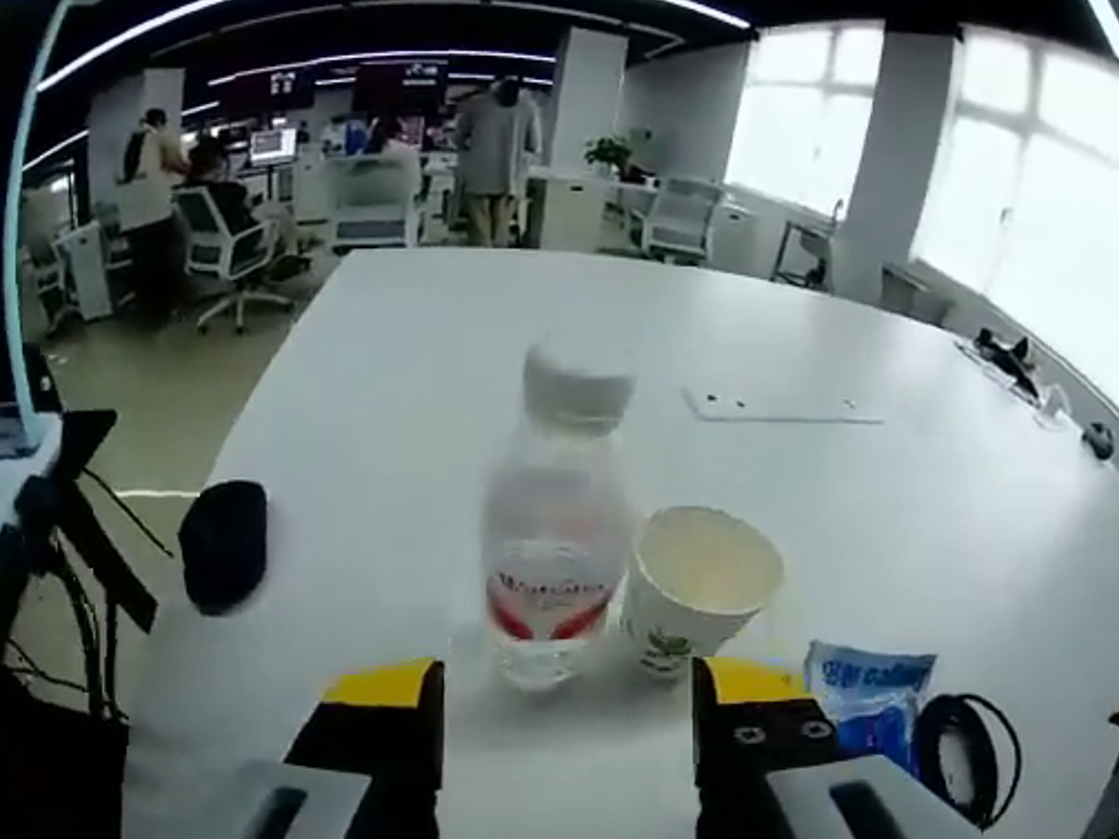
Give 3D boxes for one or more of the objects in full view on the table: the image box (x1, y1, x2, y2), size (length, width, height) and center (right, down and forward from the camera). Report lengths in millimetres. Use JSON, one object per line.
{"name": "clear plastic bottle", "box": [482, 344, 635, 690], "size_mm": [48, 21, 174], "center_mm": [-4, 63, 166]}
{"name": "black computer mouse", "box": [178, 479, 266, 615], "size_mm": [81, 61, 33], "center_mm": [-211, 74, 232]}

